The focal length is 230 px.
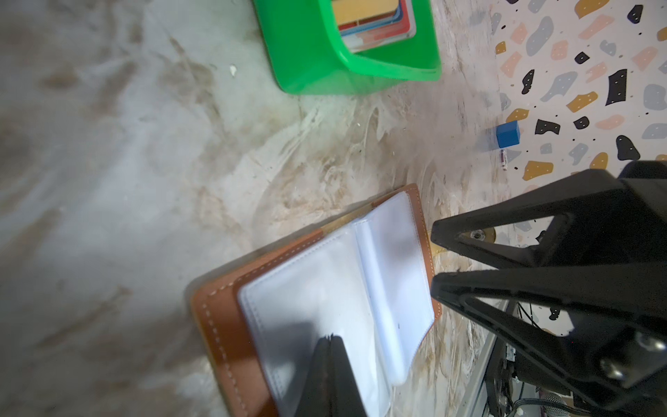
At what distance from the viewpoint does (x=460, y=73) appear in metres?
0.301

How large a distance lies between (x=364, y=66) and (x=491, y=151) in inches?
16.33

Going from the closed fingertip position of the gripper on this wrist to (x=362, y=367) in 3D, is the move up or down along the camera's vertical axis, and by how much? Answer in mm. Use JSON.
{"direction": "down", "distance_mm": 23}

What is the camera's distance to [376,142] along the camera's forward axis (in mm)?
154

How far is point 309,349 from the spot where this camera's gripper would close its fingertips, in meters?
0.010

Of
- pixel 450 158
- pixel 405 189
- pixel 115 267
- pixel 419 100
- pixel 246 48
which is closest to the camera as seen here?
pixel 115 267

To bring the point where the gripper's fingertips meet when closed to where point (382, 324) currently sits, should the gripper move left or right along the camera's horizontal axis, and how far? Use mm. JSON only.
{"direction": "right", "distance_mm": 30}

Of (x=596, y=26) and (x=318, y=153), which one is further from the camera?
(x=596, y=26)

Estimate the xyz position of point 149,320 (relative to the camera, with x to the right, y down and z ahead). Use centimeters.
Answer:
(-5.2, 2.8, 6.7)

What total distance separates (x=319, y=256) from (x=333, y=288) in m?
0.017

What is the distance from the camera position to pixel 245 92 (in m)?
0.092

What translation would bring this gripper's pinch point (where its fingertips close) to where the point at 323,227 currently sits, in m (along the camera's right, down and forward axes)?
(-0.003, -0.045, 0.021)

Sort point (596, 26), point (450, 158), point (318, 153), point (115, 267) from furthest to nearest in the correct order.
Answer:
1. point (596, 26)
2. point (450, 158)
3. point (318, 153)
4. point (115, 267)

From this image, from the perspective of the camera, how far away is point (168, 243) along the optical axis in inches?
2.82

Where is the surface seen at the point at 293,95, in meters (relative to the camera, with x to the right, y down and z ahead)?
(-0.017, -0.053, 0.109)

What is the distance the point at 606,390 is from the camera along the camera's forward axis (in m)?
0.096

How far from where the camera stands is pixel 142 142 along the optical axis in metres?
0.069

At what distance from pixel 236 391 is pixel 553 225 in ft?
0.548

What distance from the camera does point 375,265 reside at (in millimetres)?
133

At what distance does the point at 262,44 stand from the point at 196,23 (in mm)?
26

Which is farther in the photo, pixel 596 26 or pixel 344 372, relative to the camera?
pixel 596 26

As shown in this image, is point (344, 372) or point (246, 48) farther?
point (246, 48)

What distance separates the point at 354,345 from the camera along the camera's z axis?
11.8cm

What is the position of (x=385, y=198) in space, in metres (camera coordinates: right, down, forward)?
(0.037, -0.011, 0.155)

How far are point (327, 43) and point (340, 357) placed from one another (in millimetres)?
95

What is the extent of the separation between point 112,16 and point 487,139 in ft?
1.486

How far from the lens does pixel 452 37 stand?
0.288 metres
